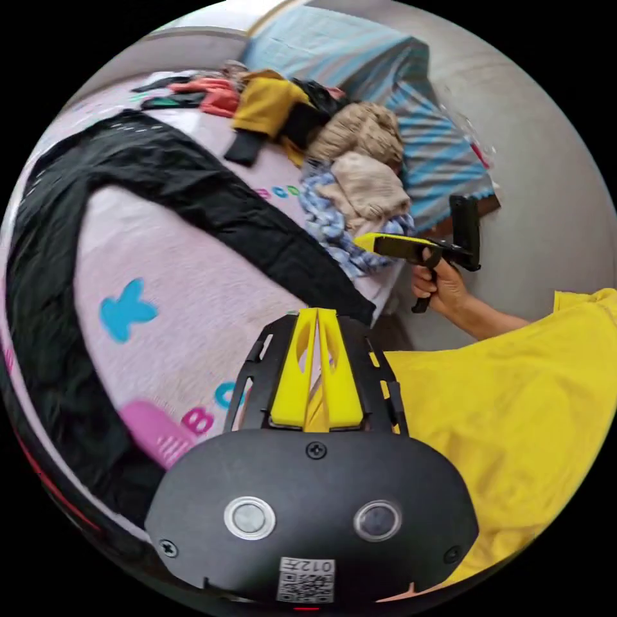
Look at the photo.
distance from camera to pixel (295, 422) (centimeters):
6.2
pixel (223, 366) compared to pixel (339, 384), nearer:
pixel (339, 384)
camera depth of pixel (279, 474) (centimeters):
4.0
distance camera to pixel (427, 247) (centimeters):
18.4
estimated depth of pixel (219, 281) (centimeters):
24.5
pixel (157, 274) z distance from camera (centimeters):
18.8
